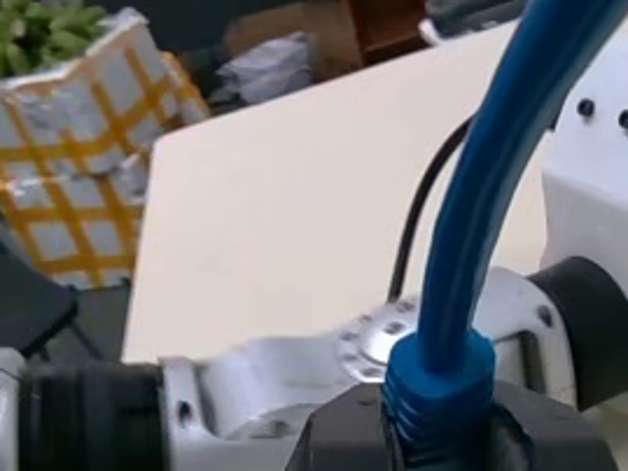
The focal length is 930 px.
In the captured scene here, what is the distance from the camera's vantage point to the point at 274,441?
9.75 inches

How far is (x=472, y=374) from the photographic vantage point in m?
0.084

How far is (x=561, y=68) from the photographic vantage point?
2.43 inches

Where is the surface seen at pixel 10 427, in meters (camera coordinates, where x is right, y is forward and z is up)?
(-0.079, 0.238, -0.050)

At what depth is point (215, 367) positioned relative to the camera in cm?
26.3

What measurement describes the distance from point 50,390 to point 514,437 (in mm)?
198

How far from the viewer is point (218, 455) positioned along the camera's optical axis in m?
0.246

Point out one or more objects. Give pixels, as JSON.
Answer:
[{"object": "cable", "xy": [535, 120]}]

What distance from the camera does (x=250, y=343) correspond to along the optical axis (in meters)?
0.264

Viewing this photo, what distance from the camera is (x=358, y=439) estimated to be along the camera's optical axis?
0.262ft

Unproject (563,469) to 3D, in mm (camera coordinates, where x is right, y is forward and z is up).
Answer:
(20, 74, -19)

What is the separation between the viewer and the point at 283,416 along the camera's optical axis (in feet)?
0.803
